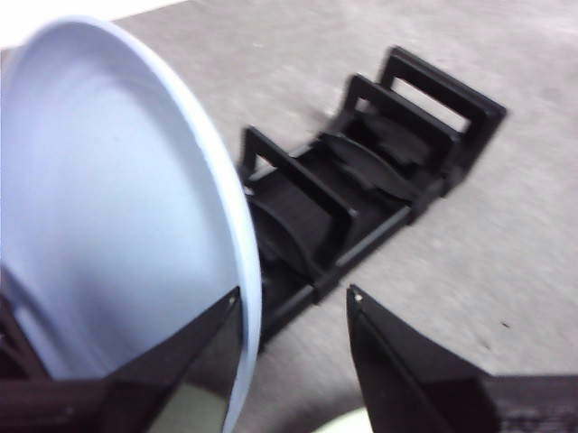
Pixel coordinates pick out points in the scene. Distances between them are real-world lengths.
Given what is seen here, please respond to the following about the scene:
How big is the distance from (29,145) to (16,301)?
8.9 cm

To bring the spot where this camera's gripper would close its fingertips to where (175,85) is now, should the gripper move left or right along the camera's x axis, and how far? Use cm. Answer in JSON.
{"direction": "left", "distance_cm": 4.1}

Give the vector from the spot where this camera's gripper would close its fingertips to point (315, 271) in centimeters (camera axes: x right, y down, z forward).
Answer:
(1.4, 1.0, 14.9)

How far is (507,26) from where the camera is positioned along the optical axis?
595mm

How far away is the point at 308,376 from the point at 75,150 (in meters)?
0.189

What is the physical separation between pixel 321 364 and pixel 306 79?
322 millimetres

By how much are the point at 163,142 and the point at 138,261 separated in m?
0.060

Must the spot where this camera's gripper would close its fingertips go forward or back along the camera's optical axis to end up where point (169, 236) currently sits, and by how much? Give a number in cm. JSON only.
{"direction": "forward", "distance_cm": 5.0}

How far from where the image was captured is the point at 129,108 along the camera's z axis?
182 mm

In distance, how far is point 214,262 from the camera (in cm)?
16.5

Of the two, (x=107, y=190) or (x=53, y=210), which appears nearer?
(x=107, y=190)

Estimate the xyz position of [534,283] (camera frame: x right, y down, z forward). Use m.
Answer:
(0.185, 0.052, 0.321)

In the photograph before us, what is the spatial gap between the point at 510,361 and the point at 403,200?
0.137m

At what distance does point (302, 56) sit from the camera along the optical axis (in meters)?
0.498

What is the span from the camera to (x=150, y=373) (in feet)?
0.265

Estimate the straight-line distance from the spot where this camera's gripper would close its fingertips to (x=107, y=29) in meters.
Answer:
0.125

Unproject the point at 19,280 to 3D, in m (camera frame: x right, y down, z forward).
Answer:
(-0.157, 0.036, 0.233)

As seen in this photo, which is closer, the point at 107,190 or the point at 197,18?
the point at 107,190

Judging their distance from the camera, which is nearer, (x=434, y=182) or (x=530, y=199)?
(x=434, y=182)

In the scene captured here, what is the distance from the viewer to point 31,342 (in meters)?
0.234

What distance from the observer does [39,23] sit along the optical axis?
45.4 cm

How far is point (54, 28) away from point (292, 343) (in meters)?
0.218

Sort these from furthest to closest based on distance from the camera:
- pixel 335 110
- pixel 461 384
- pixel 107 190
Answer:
pixel 335 110 → pixel 107 190 → pixel 461 384

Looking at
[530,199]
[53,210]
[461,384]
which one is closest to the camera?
[461,384]

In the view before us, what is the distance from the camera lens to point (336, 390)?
25.9cm

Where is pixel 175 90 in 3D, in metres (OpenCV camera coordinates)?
(-0.041, -0.043, 0.140)

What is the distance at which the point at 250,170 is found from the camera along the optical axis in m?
0.320
